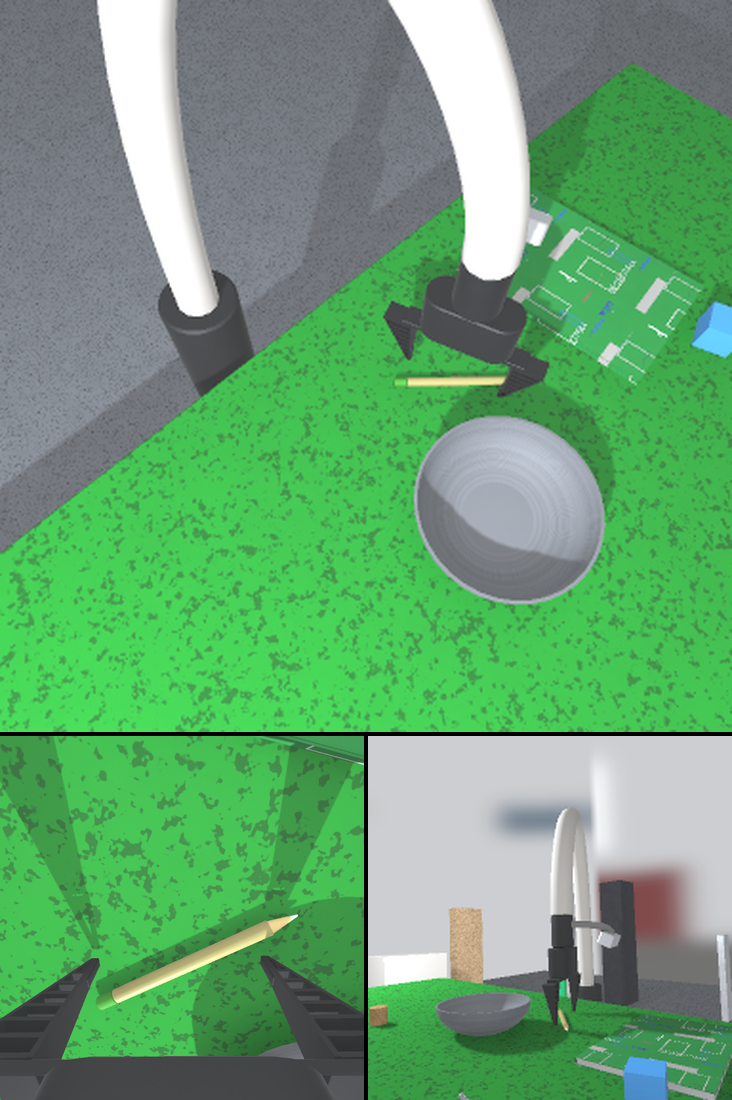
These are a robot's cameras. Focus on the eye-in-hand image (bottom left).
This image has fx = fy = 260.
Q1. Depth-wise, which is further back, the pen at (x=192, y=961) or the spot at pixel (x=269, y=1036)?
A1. Between the pen at (x=192, y=961) and the spot at pixel (x=269, y=1036), the more distant from the lens is the spot at pixel (x=269, y=1036).

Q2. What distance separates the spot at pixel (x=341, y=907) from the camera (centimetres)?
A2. The z-distance from the camera to the spot at pixel (x=341, y=907) is 16.0 cm.

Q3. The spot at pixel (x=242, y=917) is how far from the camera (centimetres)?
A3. The distance between the lens and the spot at pixel (x=242, y=917) is 16.1 cm.

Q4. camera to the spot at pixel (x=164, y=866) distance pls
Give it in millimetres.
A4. The spot at pixel (x=164, y=866) has a depth from the camera of 147 mm.

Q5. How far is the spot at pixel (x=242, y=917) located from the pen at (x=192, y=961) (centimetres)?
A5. The segment joining the spot at pixel (x=242, y=917) and the pen at (x=192, y=961) has a length of 4.1 cm.

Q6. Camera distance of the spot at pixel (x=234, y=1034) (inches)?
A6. Relative to the camera, the spot at pixel (x=234, y=1034) sits at a depth of 7.8 in.

